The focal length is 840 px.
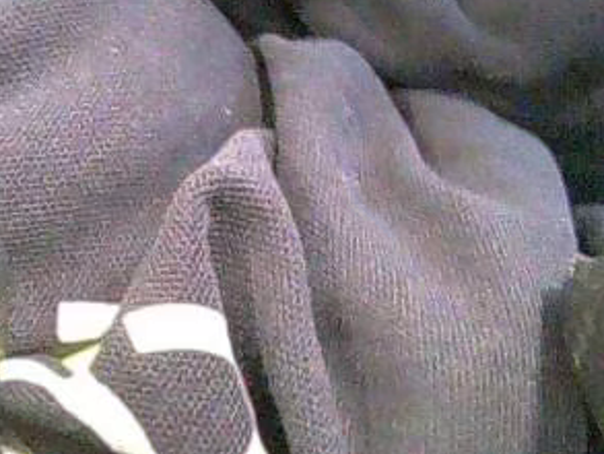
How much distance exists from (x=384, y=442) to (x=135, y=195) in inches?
1.72

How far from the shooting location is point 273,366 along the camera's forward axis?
9.2cm

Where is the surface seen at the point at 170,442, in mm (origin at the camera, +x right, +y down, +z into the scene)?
(-13, 21, 83)

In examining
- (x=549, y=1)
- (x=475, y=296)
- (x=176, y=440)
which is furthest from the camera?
(x=549, y=1)

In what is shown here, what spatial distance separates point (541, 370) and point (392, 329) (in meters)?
0.018

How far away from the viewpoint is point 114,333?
0.291 ft

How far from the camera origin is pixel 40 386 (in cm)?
9.1

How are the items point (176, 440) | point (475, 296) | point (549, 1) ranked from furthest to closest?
1. point (549, 1)
2. point (475, 296)
3. point (176, 440)

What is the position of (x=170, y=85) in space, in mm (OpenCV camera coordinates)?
(-19, -20, 118)

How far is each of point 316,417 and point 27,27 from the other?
0.209ft

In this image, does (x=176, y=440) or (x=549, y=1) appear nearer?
(x=176, y=440)

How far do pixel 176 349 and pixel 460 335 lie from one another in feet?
0.113

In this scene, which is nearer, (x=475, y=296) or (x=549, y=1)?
(x=475, y=296)

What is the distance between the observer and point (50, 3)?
0.112 m

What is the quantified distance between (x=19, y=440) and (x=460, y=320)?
0.173 feet

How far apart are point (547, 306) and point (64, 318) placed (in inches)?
2.30

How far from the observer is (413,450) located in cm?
9.2

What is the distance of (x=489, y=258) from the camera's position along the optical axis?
0.352 feet

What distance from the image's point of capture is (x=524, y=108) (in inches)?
6.08

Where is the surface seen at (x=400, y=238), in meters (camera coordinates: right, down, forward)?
(0.013, 0.002, 0.113)

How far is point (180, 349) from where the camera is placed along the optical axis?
86 mm

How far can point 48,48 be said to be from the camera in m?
0.111
